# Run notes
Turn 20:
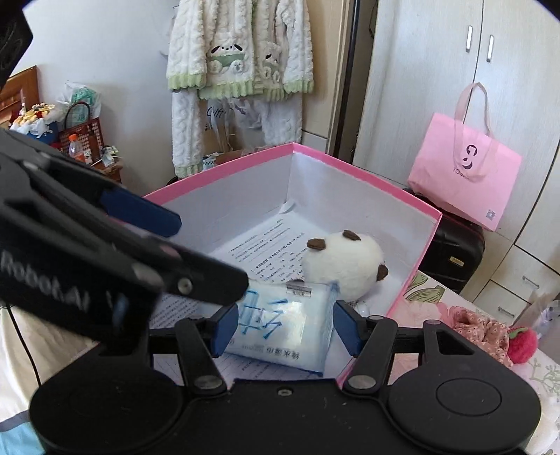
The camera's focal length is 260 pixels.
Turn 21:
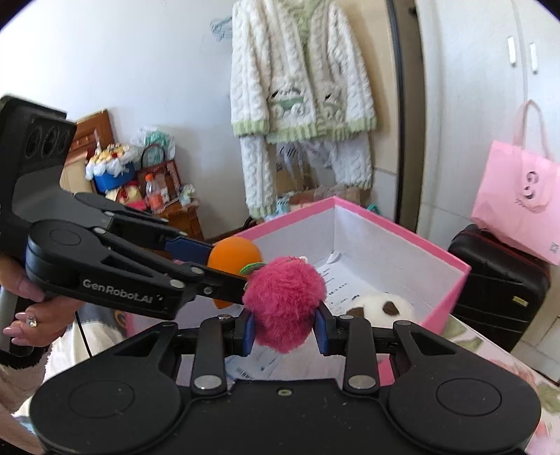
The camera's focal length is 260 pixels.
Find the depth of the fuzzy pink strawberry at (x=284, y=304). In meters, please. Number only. 0.117
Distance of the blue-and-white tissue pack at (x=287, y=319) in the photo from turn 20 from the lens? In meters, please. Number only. 0.211
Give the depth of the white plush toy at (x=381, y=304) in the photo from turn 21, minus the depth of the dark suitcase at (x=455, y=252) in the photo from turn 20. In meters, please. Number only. -0.401
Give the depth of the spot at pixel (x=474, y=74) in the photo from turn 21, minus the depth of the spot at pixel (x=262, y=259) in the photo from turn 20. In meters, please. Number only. 0.176
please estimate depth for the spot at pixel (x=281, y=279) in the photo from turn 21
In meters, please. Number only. 0.121
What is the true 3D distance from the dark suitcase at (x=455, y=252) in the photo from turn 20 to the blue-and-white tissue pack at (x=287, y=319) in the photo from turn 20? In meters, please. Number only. 0.650
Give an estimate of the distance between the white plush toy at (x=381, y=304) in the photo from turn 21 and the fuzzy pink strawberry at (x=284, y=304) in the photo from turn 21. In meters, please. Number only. 0.152
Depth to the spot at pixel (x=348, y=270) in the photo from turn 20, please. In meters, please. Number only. 0.229
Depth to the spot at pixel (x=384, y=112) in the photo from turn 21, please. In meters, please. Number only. 0.925
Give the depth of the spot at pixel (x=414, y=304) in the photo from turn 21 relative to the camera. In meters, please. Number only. 0.276
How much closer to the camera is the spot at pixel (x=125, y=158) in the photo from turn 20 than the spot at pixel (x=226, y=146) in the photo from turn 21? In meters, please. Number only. 0.239
